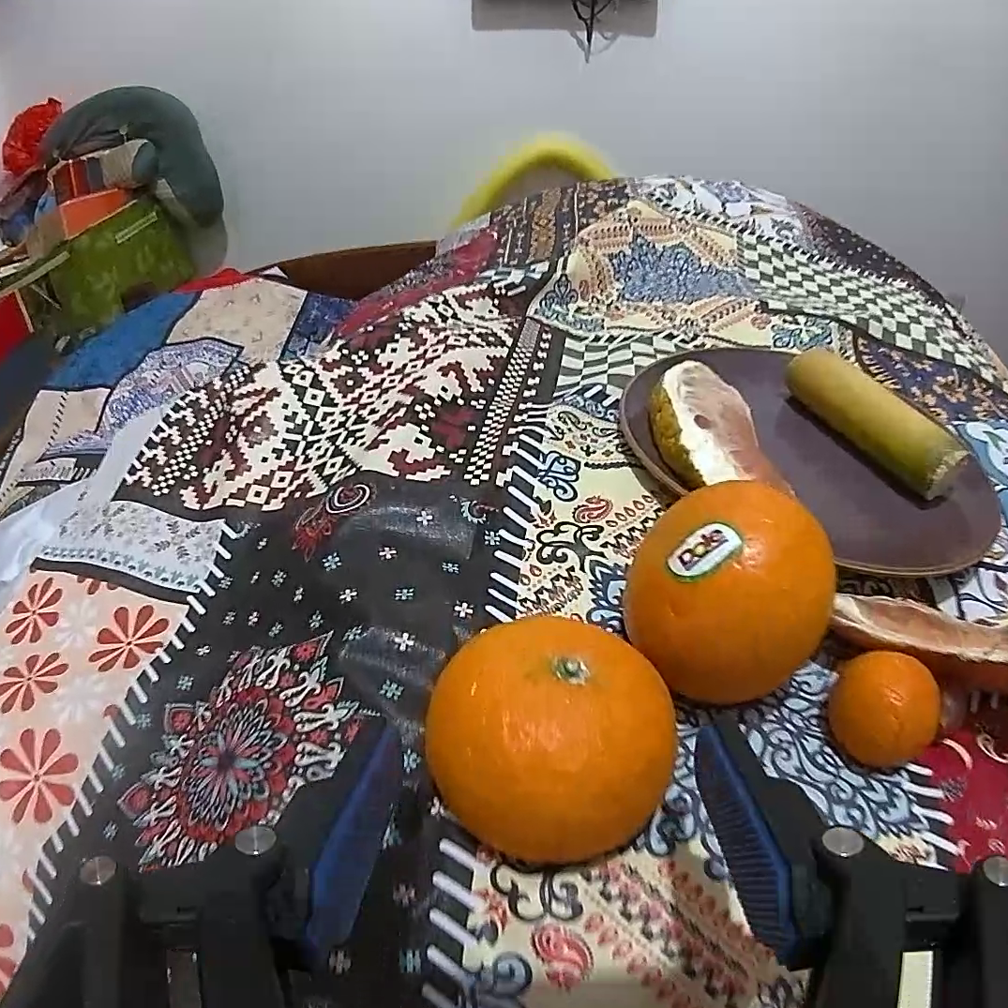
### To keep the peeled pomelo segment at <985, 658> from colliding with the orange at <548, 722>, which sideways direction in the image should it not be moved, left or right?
left

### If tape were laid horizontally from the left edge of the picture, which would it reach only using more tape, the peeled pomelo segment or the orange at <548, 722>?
the peeled pomelo segment

